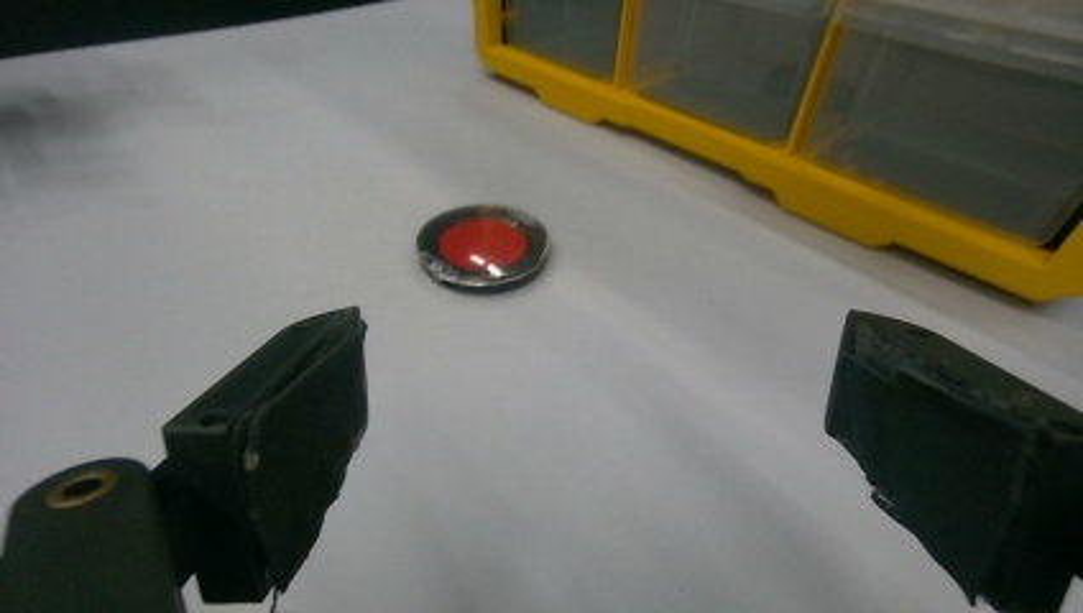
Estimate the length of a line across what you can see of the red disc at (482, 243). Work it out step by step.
True size ≈ 4.0 cm
Edge pixels: (440, 243), (527, 243)
Apparent size = 527 − 440 = 87 px
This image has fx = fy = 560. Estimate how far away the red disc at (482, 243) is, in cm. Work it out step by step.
Depth = focal length × true size ÷ apparent size = 560 × 4.0 ÷ 87 = 25.7 cm
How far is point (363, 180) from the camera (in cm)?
31.1
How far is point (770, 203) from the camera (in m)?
0.310
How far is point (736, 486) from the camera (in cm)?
17.6
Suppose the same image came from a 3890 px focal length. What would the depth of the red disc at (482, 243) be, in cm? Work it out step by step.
Depth = focal length × true size ÷ apparent size = 3890 × 4.0 ÷ 87 = 178.9 cm
